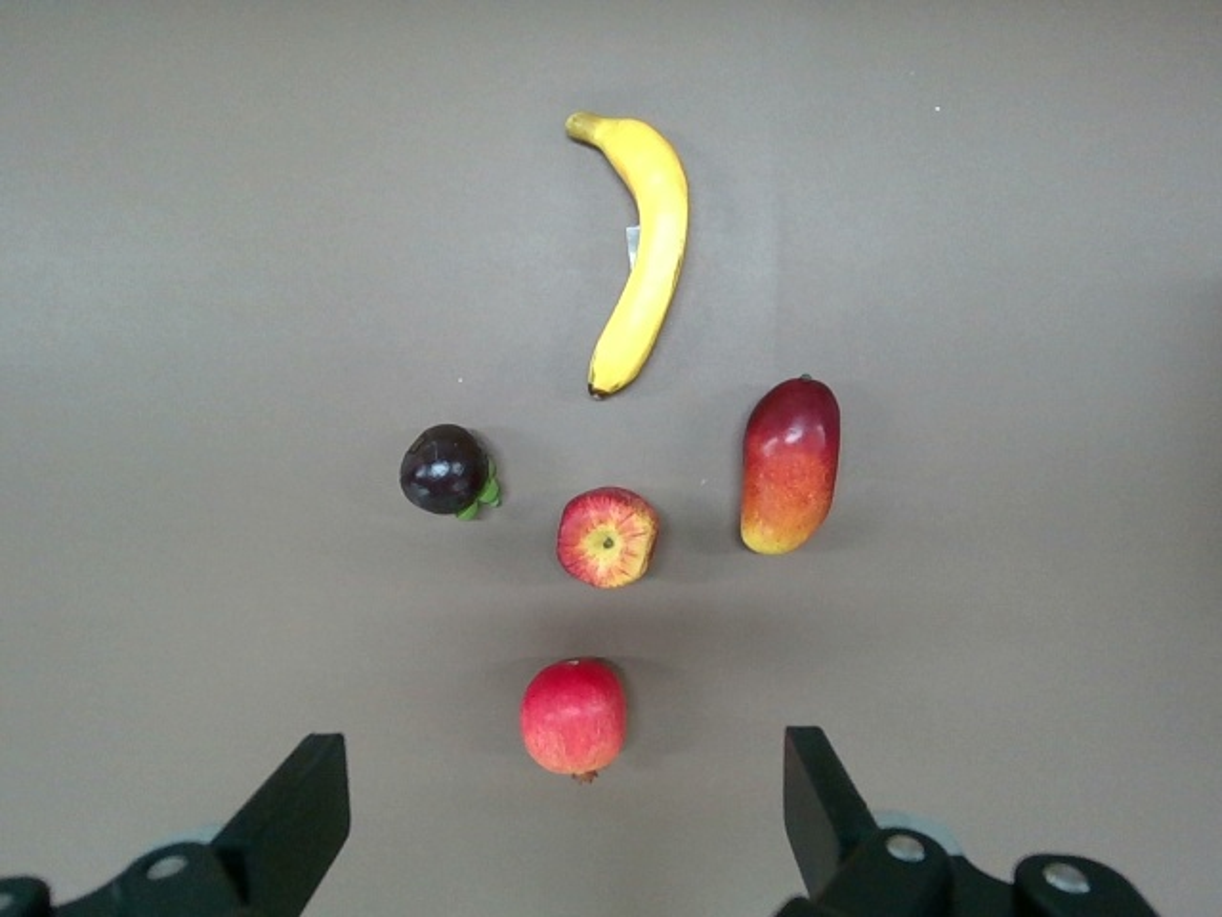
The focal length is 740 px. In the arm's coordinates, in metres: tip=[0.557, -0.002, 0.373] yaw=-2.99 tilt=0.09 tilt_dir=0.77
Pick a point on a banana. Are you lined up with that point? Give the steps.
Banana: at (642, 157)
Going straight down, the gripper lands at: (642, 478)
Error right in the image: about 0.005 m
Error up in the image: about 0.213 m
Image right, in the arm's axes = (cos(yaw), sin(yaw)) = (cos(-2.99), sin(-2.99)) = (-0.989, -0.151)
Image up, in the arm's axes = (-sin(yaw), cos(yaw)) = (0.151, -0.989)
Move = error right * image right + error up * image up = 0.005 * (-0.989, -0.151) + 0.213 * (0.151, -0.989) = (0.027, -0.211) m
New position = tip + move = (0.557, -0.002) + (0.027, -0.211) = (0.584, -0.213) m
Length of the move = sqrt(0.027^2 + (-0.211)^2) = 0.213 m
Lined up (within 0.02 m)? 0.213 >= 0.02, so no
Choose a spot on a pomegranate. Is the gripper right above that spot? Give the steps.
Pomegranate: at (575, 707)
Going straight down, the gripper lands at: (642, 478)
Error right in the image: about -0.045 m
Error up in the image: about -0.147 m
Image right, in the arm's axes = (cos(yaw), sin(yaw)) = (cos(-2.99), sin(-2.99)) = (-0.989, -0.151)
Image up, in the arm's axes = (-sin(yaw), cos(yaw)) = (0.151, -0.989)
Move = error right * image right + error up * image up = -0.045 * (-0.989, -0.151) + (-0.147) * (0.151, -0.989) = (0.022, 0.152) m
New position = tip + move = (0.557, -0.002) + (0.022, 0.152) = (0.579, 0.150) m
Length of the move = sqrt(0.022^2 + 0.152^2) = 0.154 m
Lined up (within 0.02 m)? 0.154 >= 0.02, so no
